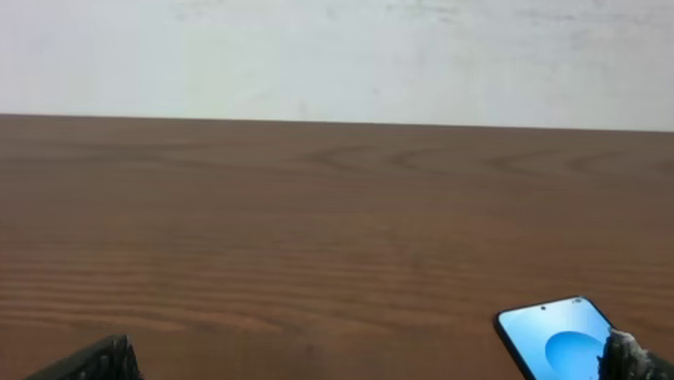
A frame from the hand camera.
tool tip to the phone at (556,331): 0.252 m
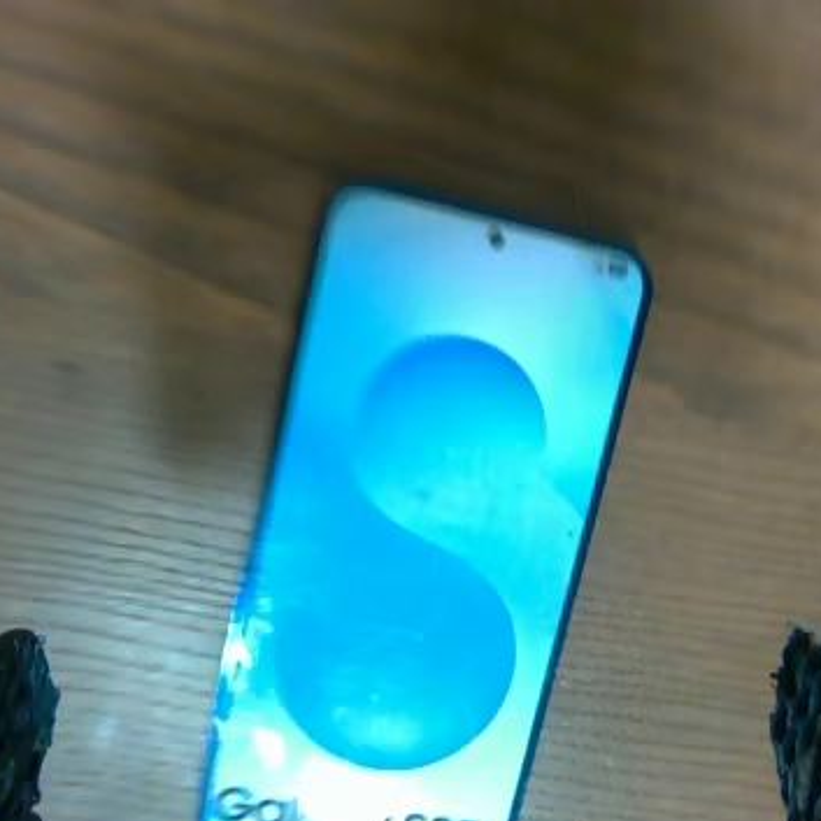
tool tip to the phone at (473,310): 0.091 m
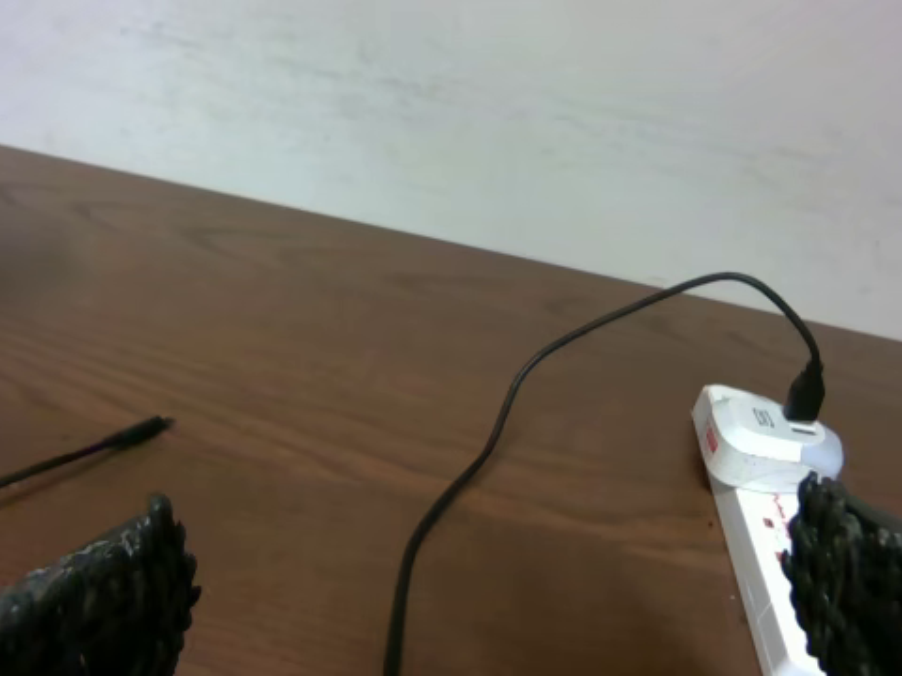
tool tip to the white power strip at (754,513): 0.276 m
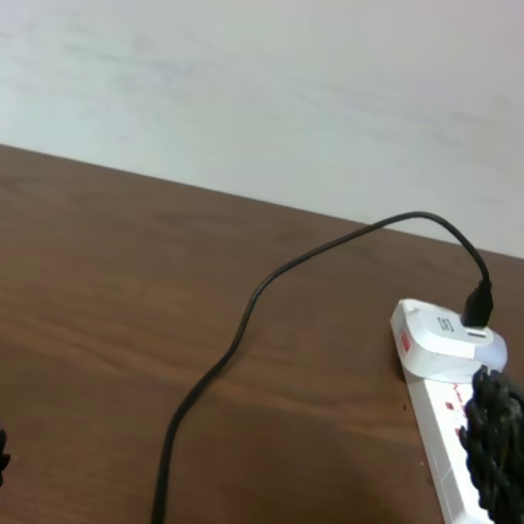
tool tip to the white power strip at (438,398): 0.277 m
